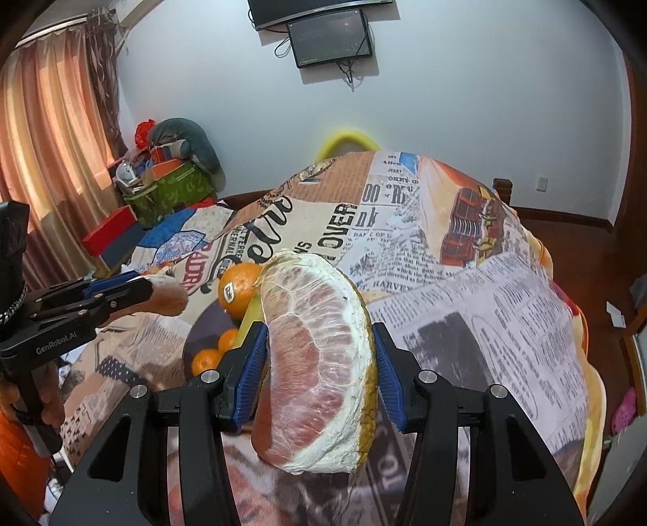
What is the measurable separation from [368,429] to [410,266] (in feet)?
0.814

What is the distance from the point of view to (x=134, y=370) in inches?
9.17

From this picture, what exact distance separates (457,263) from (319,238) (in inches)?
8.75

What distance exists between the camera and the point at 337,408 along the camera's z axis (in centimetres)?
8.3

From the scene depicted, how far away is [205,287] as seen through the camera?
0.332m

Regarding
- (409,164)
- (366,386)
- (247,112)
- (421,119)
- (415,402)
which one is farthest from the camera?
(247,112)

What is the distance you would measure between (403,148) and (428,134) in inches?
6.56

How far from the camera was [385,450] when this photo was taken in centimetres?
14.4

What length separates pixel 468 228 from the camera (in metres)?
0.352

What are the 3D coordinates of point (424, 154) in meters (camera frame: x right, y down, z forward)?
(0.604, -0.634, 1.197)

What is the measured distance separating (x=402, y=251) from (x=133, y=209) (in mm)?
1798

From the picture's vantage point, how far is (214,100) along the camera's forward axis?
1.233 m

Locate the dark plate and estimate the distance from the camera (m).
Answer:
[201, 328], 0.269 m

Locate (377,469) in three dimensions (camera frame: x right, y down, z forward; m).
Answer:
(0.045, 0.144, 0.133)

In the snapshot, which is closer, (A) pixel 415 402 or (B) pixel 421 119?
(A) pixel 415 402

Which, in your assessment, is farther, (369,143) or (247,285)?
(369,143)

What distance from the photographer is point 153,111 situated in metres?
1.322

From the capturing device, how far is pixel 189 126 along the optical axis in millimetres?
1263
